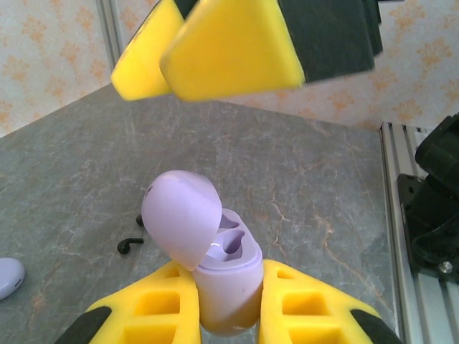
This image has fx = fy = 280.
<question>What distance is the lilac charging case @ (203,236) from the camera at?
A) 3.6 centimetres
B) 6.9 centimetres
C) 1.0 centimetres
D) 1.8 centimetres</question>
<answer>B) 6.9 centimetres</answer>
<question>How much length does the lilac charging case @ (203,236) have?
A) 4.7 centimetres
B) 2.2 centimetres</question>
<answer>A) 4.7 centimetres</answer>
